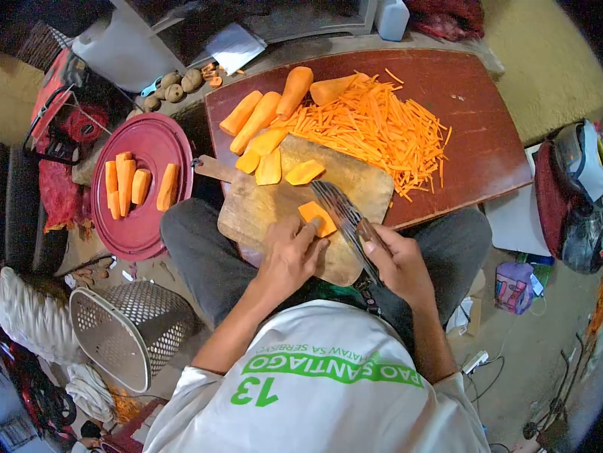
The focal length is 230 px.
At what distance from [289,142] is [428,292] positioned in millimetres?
360

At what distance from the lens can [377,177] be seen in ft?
1.352

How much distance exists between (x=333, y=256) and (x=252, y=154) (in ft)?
0.813

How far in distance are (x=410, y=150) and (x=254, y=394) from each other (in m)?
0.475

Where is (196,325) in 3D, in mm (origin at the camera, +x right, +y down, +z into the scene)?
(-456, 428, 864)

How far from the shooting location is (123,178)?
49.3 centimetres

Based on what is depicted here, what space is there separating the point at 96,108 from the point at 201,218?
722 millimetres

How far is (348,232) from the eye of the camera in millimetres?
404

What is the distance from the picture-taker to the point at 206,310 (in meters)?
0.421

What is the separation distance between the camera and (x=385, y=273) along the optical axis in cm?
31.4

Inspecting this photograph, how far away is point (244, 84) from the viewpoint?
0.455 metres

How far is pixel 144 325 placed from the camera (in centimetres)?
55.4

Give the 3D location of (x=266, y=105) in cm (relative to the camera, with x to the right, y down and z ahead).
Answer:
(-6.8, -24.8, 42.1)

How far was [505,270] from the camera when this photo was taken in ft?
2.569

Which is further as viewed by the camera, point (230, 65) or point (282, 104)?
point (230, 65)

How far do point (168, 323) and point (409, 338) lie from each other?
76.6cm

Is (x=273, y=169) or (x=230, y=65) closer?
(x=273, y=169)

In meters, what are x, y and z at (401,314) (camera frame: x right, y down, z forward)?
(0.207, 0.177, 0.416)

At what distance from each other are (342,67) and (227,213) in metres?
0.450

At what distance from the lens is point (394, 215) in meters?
0.434
